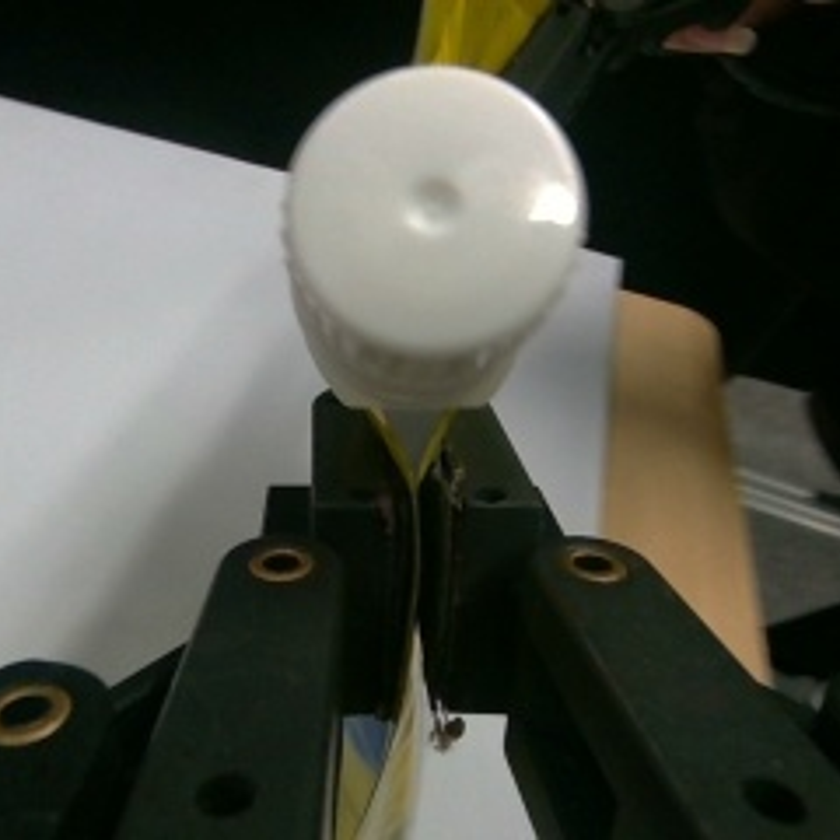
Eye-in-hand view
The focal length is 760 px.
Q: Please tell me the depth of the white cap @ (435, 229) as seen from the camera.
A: Approximately 63 mm
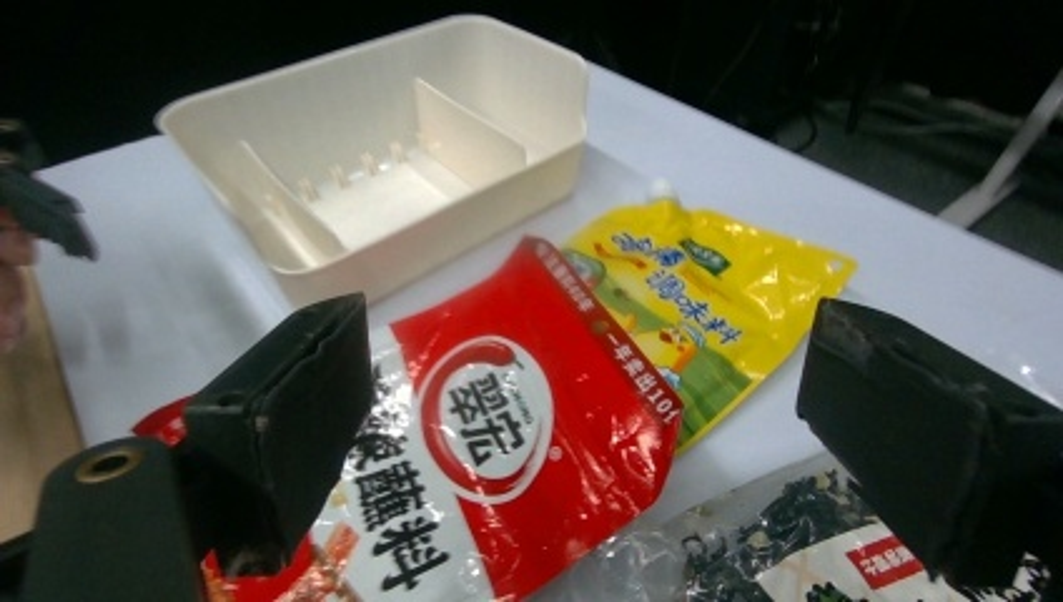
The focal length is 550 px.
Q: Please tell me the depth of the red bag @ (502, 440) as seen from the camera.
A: Approximately 238 mm
